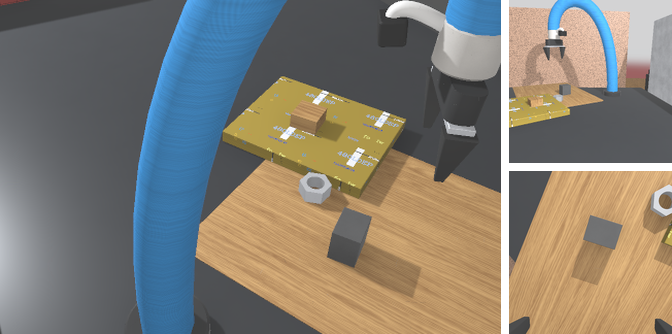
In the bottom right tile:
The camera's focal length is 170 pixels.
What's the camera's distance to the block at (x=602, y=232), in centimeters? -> about 22.9 cm
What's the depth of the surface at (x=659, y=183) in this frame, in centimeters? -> about 25.5 cm
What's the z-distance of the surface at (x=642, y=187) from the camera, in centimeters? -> about 25.9 cm
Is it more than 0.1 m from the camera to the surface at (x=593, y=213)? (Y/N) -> Y
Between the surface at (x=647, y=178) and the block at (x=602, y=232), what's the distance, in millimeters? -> about 116 mm
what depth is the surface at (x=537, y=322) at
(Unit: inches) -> about 12.5 in
